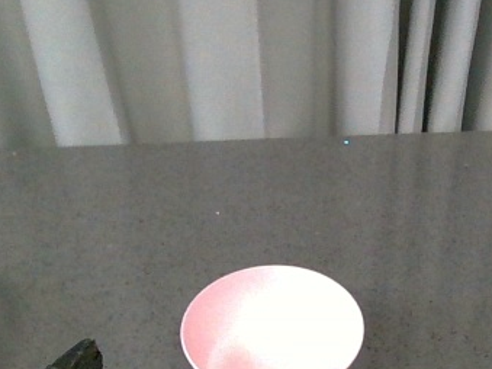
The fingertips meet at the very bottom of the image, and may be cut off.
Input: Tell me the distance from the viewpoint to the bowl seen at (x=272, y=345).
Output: Approx. 427 mm.
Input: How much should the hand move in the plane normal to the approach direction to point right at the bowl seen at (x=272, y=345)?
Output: Left: 25 mm and down: 220 mm.
